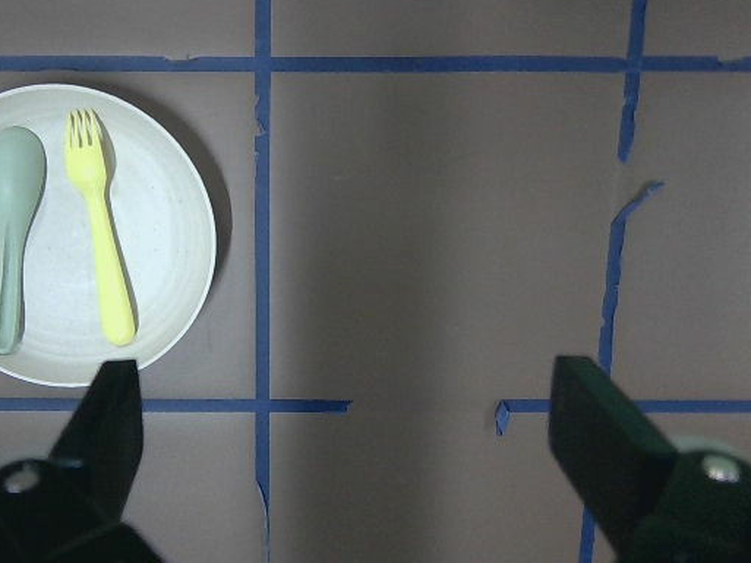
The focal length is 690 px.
Prompt: Would you say the grey-green spoon at (x=9, y=227) sits to the left of the claw? Answer yes or no.
Response: Yes

Prompt: So, are my fingers currently left of the pale-yellow fork at (x=100, y=227)? Answer yes or no.
Response: No

